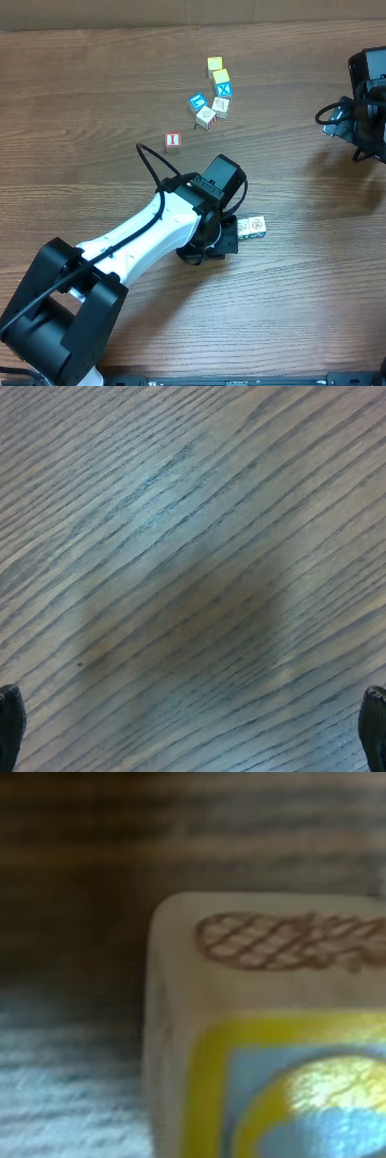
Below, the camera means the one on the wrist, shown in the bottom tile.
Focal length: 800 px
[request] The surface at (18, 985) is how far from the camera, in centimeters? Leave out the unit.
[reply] 9.7
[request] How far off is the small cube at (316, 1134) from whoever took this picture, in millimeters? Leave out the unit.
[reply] 74
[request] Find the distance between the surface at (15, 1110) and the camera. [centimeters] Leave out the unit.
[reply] 10.5
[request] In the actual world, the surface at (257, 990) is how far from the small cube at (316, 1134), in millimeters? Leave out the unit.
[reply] 15
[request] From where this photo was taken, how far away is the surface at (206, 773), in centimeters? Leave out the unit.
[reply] 9.0
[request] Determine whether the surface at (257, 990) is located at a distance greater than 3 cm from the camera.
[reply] yep
